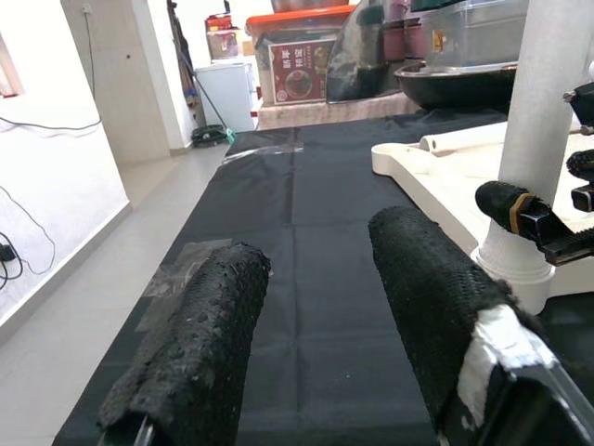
Looking through the camera, the standing leg seen at column 543, row 139 is about 22.2 centimetres away.
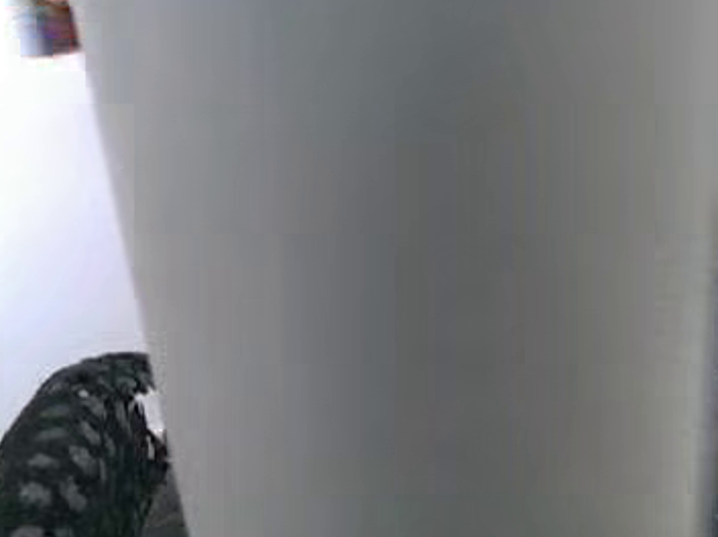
Looking through the camera, the point at column 84, row 446 is about 6.8 centimetres away.
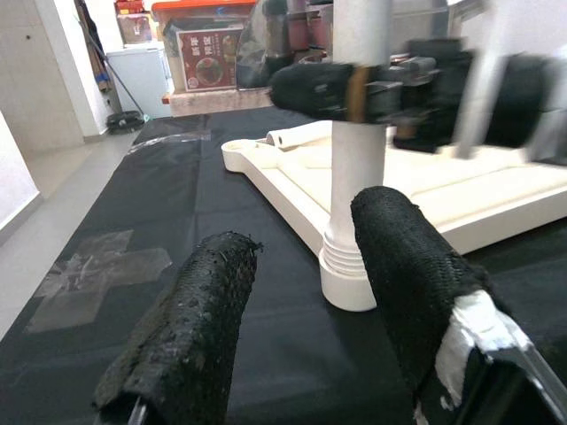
Looking through the camera, the point at column 7, row 348 is about 25.9 centimetres away.
